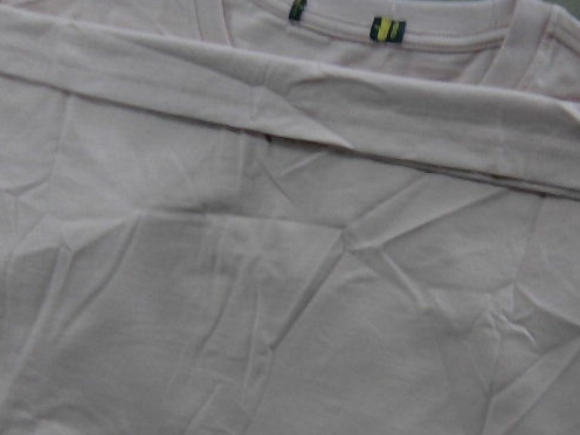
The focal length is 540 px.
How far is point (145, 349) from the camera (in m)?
0.31
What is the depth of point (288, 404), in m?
0.29
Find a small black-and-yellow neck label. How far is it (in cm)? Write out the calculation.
Pixel: (387, 29)
Endpoints: (371, 27), (403, 33)
Apparent size = √((403 − 371)² + (33 − 27)²) = 33 px
Actual size ≈ 1.7 cm
Distance = focal length × actual size ÷ apparent size = 540 × 1.7 ÷ 33 = 27.8 cm
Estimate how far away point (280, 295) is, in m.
0.29
